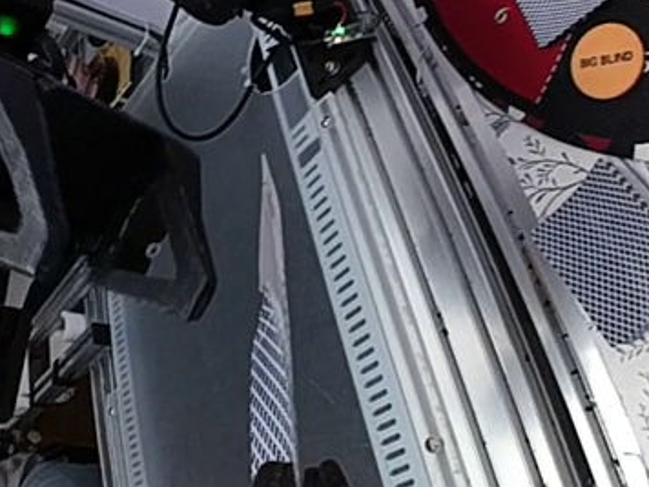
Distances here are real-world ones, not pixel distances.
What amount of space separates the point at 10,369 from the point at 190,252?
0.332 feet

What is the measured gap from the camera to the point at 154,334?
26.48 inches

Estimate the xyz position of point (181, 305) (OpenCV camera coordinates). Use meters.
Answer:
(-0.046, 0.021, 0.198)

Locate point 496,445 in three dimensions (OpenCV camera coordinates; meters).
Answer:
(0.104, 0.124, 0.357)

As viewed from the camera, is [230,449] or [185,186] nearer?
[185,186]

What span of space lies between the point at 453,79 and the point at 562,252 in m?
0.164

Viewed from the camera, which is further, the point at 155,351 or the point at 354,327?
the point at 155,351

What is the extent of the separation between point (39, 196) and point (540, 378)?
0.970ft

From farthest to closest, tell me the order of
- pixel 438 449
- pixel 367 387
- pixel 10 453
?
pixel 10 453, pixel 367 387, pixel 438 449

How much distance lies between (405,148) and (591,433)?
0.241 meters

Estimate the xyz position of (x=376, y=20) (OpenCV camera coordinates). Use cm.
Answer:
(4.4, -18.2, 48.8)

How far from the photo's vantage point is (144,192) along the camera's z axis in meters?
0.230

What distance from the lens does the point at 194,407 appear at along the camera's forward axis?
59.3cm

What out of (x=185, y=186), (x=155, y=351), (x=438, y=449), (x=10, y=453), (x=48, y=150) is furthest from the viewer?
(x=10, y=453)

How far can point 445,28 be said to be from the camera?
43.5 centimetres

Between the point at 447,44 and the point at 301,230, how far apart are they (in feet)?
0.633

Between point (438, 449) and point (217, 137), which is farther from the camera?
point (217, 137)

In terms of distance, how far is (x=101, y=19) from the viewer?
725 mm

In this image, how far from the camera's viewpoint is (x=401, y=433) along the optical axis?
0.408 meters

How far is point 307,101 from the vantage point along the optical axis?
0.542 m

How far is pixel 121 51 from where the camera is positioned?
0.856m

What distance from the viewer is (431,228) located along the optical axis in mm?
424

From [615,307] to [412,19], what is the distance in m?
0.281
